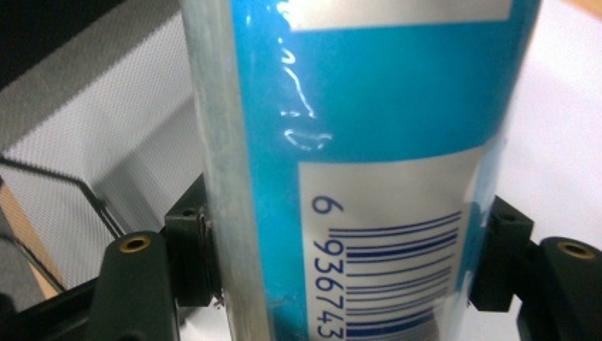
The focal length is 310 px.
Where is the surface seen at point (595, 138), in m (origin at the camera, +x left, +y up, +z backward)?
(-0.228, 0.024, -0.237)

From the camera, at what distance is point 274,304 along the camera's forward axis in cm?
6.4

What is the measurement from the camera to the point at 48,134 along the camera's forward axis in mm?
311

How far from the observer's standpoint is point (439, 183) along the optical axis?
2.13 inches

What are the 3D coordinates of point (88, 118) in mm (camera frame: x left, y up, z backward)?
(216, 52, -312)

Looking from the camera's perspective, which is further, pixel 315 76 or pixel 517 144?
pixel 517 144

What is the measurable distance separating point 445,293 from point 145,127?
1.013 ft

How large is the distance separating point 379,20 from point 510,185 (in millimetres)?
248

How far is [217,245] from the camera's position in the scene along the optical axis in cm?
7.3

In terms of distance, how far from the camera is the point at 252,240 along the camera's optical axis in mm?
62

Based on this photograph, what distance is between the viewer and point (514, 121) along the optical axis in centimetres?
25.0

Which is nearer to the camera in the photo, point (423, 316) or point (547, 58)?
point (423, 316)

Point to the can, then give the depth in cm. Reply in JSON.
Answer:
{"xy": [355, 164], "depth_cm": 5.1}

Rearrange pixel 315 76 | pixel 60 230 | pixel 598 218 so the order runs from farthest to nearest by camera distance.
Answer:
pixel 60 230, pixel 598 218, pixel 315 76

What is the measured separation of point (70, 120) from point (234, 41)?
13.67 inches

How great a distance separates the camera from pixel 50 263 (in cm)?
27.4

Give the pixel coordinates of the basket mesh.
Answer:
[107,121]

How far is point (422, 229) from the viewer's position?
5.7cm

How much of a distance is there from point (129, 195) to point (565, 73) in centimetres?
39.4
